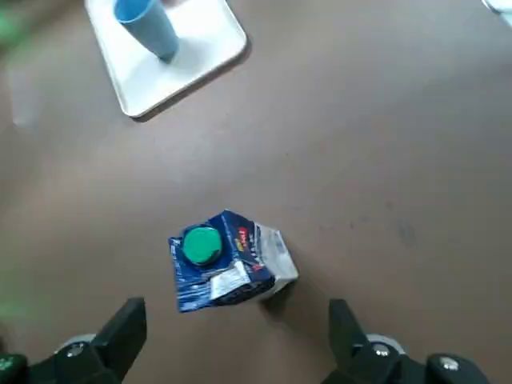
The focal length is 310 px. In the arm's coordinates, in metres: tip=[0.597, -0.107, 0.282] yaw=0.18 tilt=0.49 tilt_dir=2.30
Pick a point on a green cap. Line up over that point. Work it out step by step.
Green cap: pixel (199, 245)
Where the gripper would land: (307, 292)
Gap right in the image ≈ -0.069 m
Gap up in the image ≈ 0.042 m
Image right, in the arm's axes = (cos(yaw), sin(yaw)) = (cos(0.18), sin(0.18)) = (0.984, 0.179)
Image up, in the arm's axes = (-sin(yaw), cos(yaw)) = (-0.179, 0.984)
Move = gap right × image right + gap up × image up = -0.069 × (0.984, 0.179) + 0.042 × (-0.179, 0.984) = (-0.075, 0.029) m
Target = tip + move = (0.597, -0.107) + (-0.075, 0.029) = (0.522, -0.078) m
Length of the move = √((-0.075)² + 0.029²) = 0.080 m
Lined up before the move (within 0.02 m)? 0.080 ≥ 0.02, so no
